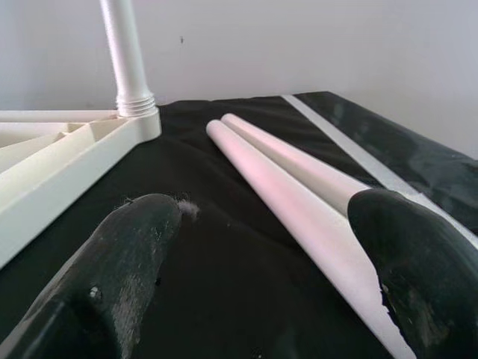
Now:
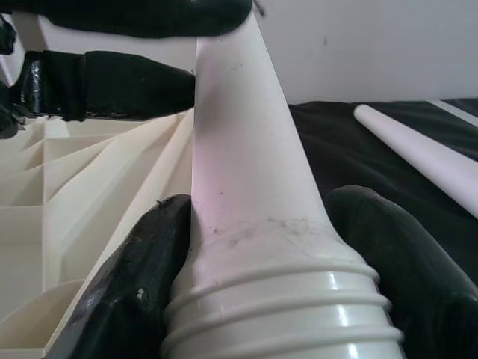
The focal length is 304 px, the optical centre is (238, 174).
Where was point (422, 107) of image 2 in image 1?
[275, 103]
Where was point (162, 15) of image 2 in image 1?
out of view
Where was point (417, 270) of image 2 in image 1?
on the gripper
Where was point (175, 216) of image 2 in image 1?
on the gripper
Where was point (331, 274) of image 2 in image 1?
out of view
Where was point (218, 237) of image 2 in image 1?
out of view
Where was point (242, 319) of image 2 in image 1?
out of view
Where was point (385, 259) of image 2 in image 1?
on the gripper
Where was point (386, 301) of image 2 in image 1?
out of view
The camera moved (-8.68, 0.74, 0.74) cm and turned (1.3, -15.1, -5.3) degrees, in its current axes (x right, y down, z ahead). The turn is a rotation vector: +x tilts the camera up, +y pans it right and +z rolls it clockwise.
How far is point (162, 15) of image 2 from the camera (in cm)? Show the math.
In image 1: out of view, so can't triangulate
Depth by eye ≈ 6.5 cm
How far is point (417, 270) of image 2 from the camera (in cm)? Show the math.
In image 1: it moves with the camera, so can't triangulate
Depth by eye ≈ 5.9 cm
